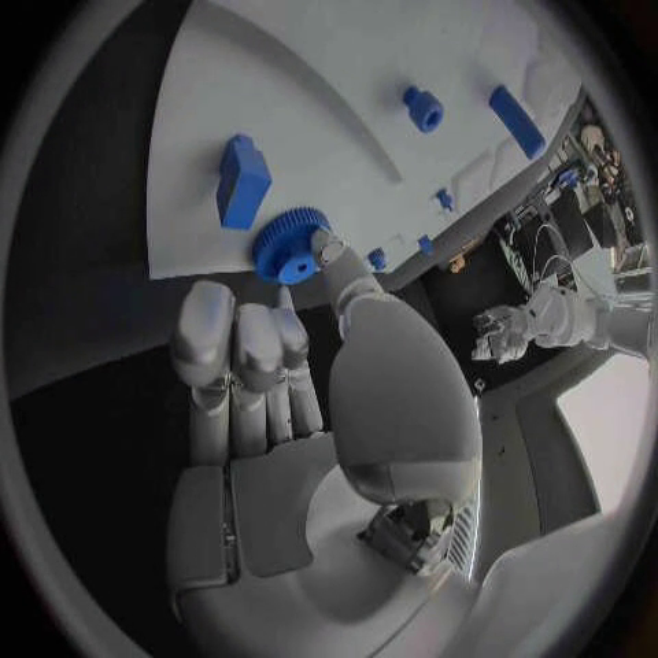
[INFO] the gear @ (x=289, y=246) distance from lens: 11.1 cm
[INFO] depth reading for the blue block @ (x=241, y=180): 4.8 cm
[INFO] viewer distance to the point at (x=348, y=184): 10.6 cm
